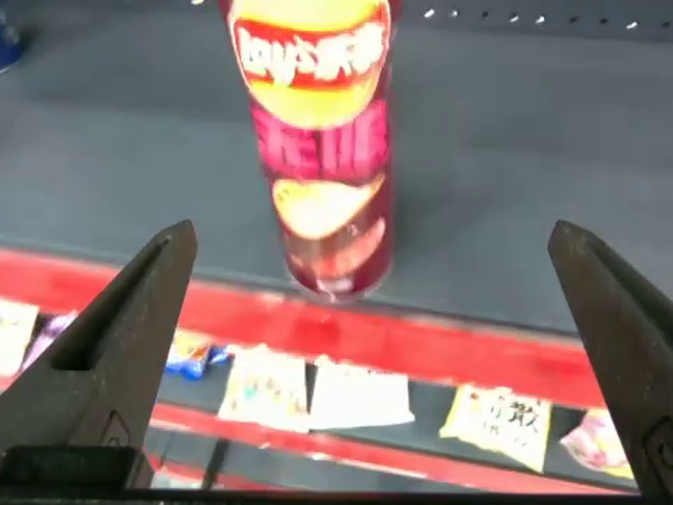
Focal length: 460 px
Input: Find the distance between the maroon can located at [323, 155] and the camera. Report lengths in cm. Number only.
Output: 17.4
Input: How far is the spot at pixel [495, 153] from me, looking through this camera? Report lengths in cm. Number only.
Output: 32.5
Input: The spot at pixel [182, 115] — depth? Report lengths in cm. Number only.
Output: 36.2
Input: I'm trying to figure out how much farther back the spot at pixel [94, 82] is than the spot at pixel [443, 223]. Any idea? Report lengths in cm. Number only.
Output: 10.2
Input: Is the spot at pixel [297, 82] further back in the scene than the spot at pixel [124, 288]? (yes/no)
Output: yes
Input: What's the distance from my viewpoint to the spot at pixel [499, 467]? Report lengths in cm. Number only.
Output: 59.6
